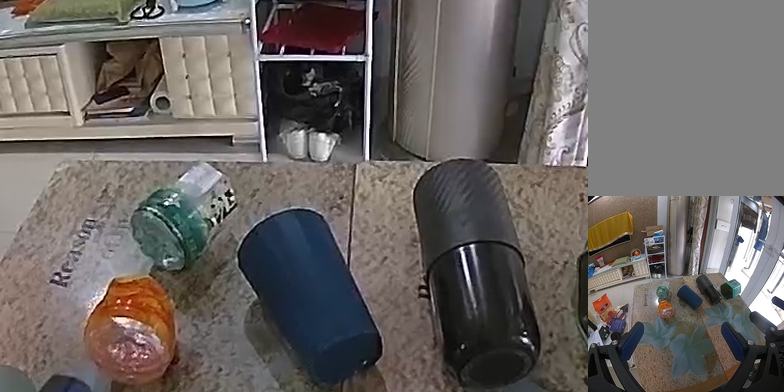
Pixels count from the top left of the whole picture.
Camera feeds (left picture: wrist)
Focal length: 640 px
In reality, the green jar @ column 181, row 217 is 6.0 cm wide.
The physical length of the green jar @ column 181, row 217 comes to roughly 9.3 cm.
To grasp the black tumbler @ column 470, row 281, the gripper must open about 7.2 cm.
